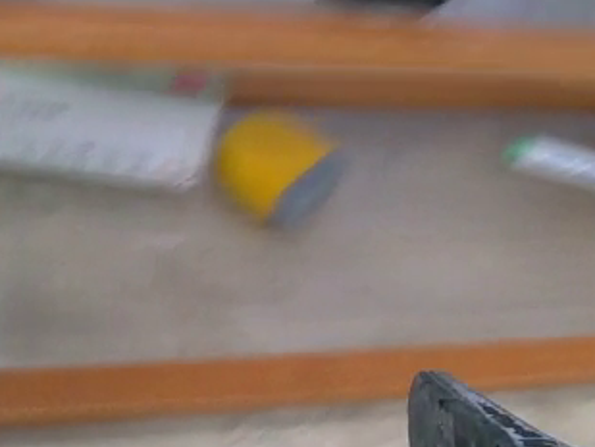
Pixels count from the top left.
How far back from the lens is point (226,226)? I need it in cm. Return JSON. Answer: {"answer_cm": 39.5}
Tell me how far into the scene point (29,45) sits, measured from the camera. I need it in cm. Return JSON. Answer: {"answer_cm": 21.5}
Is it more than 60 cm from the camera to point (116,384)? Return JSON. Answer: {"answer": false}
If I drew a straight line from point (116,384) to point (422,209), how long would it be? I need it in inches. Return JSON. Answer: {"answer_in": 7.7}
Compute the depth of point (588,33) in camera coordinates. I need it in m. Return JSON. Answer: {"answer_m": 0.286}
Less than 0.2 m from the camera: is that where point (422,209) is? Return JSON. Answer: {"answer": false}
